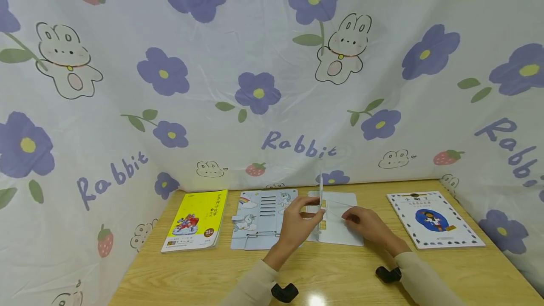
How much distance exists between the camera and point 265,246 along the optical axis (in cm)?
59.5

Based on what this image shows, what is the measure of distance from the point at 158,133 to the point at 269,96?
36.3 cm

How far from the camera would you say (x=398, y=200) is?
0.681 m

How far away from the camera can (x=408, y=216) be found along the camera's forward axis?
0.628 metres

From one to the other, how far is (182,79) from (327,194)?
587mm

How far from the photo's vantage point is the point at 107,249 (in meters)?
0.523

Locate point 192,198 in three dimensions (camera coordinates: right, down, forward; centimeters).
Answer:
(-32.1, 19.0, 77.4)

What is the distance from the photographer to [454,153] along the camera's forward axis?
64.8cm

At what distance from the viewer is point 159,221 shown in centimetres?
70.6

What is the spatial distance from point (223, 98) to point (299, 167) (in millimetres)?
344

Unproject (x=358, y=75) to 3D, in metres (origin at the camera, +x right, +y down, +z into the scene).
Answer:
(0.193, -0.209, 0.503)

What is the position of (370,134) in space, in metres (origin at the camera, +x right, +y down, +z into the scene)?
(0.269, -0.060, 0.611)

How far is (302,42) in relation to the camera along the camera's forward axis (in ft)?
1.439

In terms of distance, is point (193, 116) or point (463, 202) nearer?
point (193, 116)

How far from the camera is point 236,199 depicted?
75.1 centimetres

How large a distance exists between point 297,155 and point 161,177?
483 millimetres

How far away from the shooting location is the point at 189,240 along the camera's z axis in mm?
627

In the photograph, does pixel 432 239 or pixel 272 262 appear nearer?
pixel 272 262

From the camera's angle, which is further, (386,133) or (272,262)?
(386,133)

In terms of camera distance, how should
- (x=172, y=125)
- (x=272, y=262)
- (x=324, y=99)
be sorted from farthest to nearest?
(x=172, y=125) > (x=324, y=99) > (x=272, y=262)

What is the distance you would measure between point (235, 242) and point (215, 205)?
0.176 metres

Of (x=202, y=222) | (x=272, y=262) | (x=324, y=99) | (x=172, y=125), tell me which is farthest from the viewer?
(x=202, y=222)

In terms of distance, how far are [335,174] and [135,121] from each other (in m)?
0.647
